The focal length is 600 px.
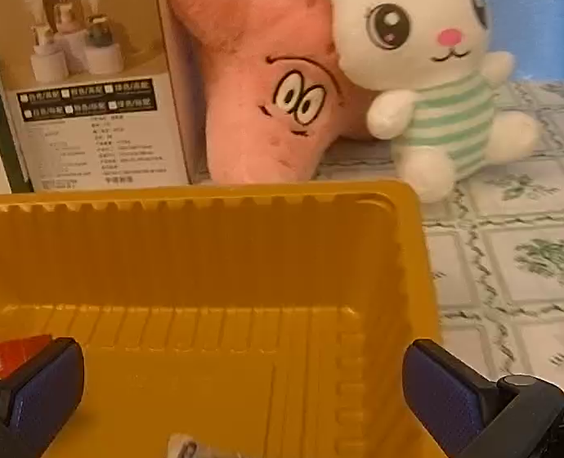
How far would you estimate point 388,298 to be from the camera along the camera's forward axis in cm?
27.6

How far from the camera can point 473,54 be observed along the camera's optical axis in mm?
385

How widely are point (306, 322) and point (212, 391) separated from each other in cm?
6.4

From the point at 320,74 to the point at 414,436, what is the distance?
11.28 inches

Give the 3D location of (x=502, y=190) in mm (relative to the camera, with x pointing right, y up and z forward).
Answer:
(157, 26, 417)

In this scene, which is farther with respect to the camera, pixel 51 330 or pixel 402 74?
pixel 402 74

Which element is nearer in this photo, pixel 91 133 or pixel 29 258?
pixel 29 258

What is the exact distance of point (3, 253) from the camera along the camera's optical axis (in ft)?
1.105

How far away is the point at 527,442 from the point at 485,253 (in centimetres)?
30.4

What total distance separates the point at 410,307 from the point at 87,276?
7.43 inches

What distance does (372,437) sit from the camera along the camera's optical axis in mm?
253

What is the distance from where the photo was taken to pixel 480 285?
340 mm

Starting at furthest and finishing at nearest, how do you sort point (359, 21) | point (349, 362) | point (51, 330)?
1. point (359, 21)
2. point (51, 330)
3. point (349, 362)

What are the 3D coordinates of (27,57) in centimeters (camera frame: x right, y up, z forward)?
(-18.5, 12.5, 40.8)

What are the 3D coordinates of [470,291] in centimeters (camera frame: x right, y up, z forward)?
(10.7, -3.6, 33.7)

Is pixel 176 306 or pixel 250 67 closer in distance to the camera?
pixel 176 306

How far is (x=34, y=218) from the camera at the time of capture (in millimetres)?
324

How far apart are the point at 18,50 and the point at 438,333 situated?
0.351 metres

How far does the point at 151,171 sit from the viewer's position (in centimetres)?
45.7

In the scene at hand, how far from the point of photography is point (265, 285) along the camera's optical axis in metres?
0.328

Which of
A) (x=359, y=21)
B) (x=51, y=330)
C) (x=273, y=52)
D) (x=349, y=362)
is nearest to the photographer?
(x=349, y=362)

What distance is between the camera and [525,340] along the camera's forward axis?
303 millimetres

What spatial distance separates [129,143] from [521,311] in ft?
0.976
